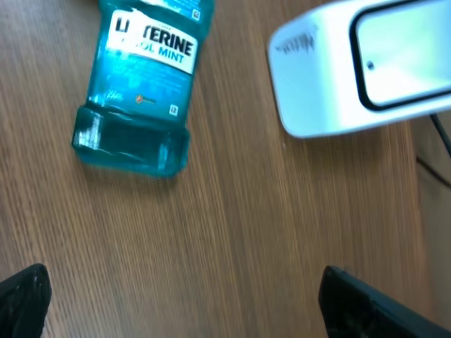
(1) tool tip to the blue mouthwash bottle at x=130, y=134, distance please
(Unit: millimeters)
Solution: Approx. 122 mm.
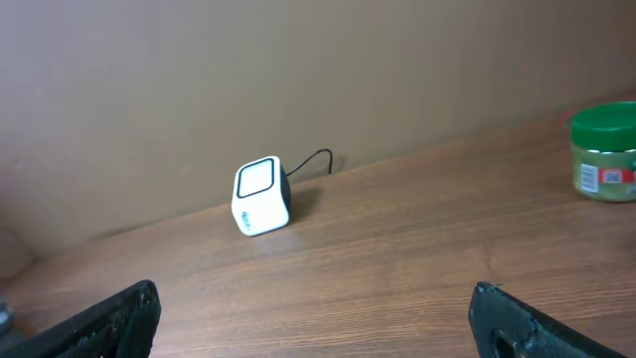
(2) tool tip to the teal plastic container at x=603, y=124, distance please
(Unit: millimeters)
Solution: Approx. 359 mm.
